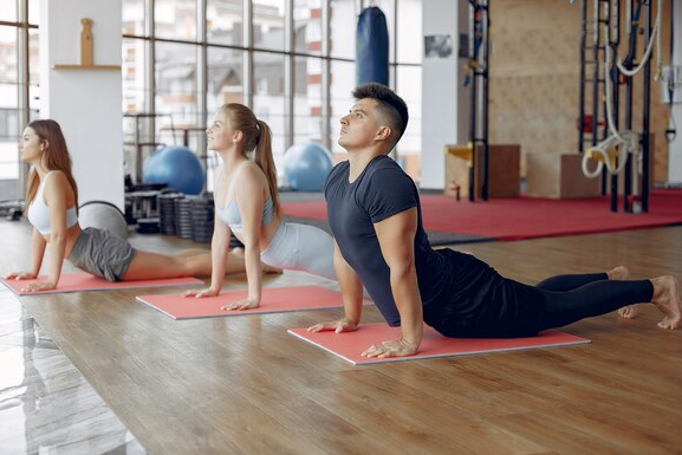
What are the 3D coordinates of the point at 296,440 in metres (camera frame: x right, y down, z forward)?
(-0.10, 0.48, 2.13)

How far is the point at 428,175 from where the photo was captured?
1263 centimetres

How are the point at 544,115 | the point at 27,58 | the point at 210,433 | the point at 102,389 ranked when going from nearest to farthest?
the point at 210,433
the point at 102,389
the point at 27,58
the point at 544,115

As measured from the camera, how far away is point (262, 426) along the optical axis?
2238 millimetres

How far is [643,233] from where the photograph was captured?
23.2 ft

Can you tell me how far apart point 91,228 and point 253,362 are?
203 cm

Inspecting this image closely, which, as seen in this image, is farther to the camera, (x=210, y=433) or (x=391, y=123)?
(x=391, y=123)

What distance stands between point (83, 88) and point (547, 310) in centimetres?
505

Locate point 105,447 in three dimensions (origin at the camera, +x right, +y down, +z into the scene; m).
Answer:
(-0.52, 0.49, 2.08)

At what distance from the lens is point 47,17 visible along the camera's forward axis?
699 cm

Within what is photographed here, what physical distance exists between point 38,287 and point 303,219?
150 inches

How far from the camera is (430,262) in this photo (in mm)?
2980

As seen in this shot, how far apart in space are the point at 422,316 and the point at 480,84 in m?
11.9

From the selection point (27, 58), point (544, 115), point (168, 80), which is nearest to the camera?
point (27, 58)

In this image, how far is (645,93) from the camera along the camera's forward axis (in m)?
8.19

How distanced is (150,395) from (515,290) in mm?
1228

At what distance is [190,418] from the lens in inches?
90.5

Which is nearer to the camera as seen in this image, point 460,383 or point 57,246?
point 460,383

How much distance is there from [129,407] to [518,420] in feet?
3.20

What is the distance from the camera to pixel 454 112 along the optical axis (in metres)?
12.3

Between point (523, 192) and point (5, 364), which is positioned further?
point (523, 192)

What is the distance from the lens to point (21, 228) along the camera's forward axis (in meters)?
7.59

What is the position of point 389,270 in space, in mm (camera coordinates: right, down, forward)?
(155, 136, 3027)
